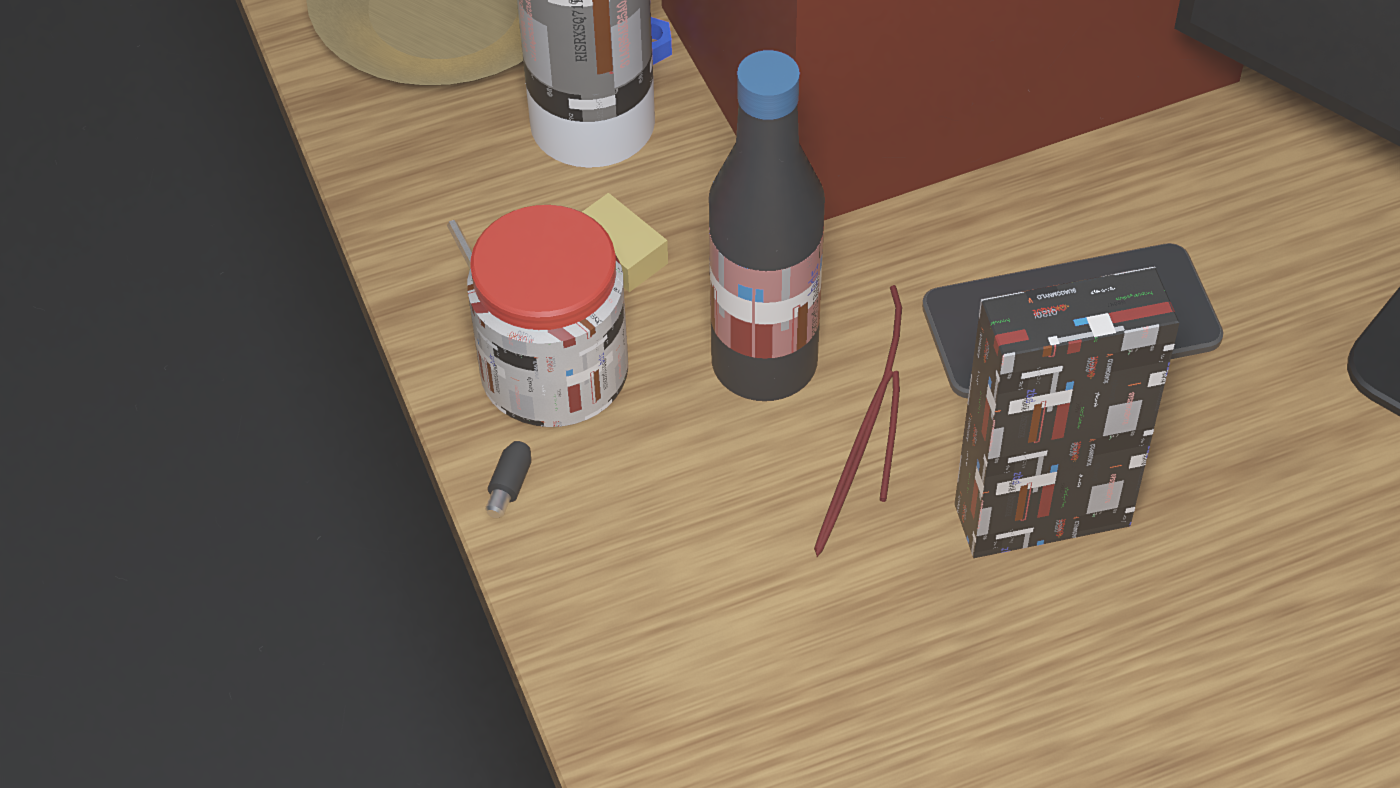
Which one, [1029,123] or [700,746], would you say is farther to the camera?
[1029,123]

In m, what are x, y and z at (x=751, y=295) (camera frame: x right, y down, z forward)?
(0.027, -0.052, 1.267)

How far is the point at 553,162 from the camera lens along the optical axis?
57.00 inches

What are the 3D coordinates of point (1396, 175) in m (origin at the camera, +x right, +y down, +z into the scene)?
(0.413, -0.129, 1.433)

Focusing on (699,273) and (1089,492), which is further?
(699,273)

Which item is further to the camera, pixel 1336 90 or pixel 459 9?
pixel 459 9

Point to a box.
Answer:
(1062, 409)

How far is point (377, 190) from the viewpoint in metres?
1.437

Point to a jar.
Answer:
(548,315)

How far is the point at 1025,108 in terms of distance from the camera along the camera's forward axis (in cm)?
141.3

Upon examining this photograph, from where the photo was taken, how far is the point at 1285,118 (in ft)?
4.791

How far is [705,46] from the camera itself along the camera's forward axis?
1.457 m

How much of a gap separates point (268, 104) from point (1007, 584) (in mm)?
1324

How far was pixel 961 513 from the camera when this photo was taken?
1287 millimetres

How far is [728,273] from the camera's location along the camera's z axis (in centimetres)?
126.2

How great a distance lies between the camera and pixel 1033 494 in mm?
1241

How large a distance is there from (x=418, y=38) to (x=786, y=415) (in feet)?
1.192

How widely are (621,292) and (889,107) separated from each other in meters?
0.198

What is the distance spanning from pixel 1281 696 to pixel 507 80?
0.599 meters
